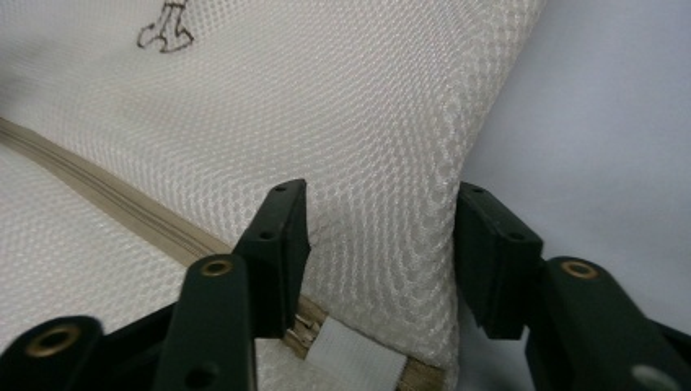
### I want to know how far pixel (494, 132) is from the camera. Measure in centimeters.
Close to 12.8 cm.

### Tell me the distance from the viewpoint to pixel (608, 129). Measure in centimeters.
I'd estimate 11.5 cm.

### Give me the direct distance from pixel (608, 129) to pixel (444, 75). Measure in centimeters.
5.6 cm or so.

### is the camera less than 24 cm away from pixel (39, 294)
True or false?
true

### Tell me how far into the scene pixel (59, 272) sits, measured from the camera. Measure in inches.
About 5.5 in from the camera.

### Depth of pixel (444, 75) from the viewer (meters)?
It's roughly 0.119 m from the lens.

